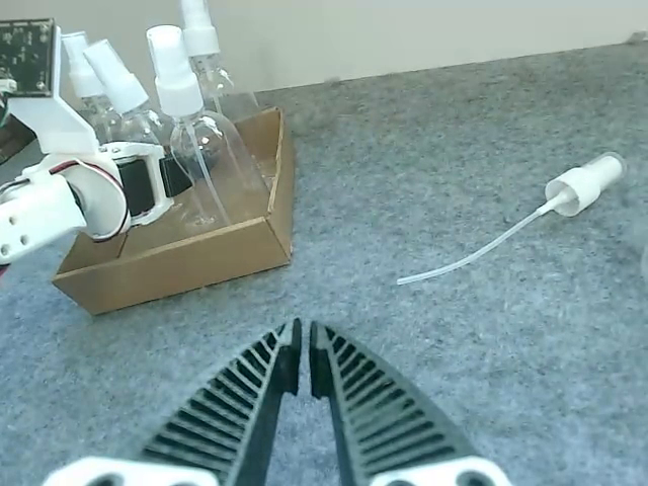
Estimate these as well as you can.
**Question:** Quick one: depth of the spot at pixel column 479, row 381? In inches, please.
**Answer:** Around 8.0 in.

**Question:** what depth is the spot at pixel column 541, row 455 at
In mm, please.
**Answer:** Around 176 mm.

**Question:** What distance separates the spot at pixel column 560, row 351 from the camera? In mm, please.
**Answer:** Around 202 mm.

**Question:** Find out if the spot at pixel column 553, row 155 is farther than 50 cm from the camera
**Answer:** No.

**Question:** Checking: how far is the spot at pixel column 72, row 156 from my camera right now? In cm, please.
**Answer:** Around 26.1 cm.

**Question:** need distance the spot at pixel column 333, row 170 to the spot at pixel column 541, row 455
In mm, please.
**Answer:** Around 243 mm.

